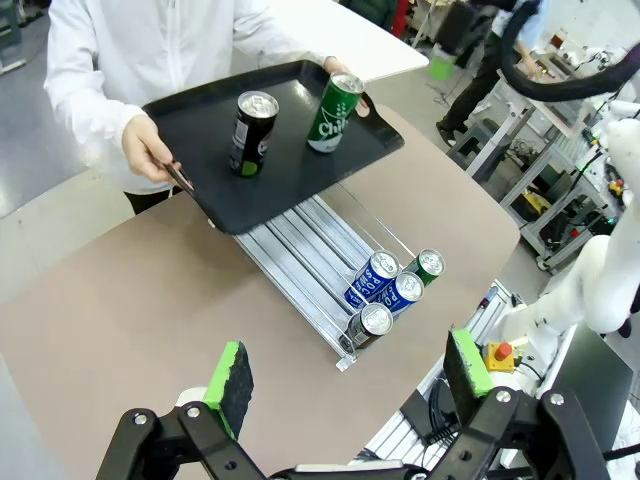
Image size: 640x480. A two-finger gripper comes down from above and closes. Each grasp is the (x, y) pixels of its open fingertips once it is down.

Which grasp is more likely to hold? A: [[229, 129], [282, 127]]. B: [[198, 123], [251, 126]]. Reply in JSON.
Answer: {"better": "A", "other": "finger_hits_object"}

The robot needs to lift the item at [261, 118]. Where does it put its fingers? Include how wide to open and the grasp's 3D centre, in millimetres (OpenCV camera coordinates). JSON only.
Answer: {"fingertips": [[228, 116], [280, 126]], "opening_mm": 79, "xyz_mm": [-95, -180, 503]}

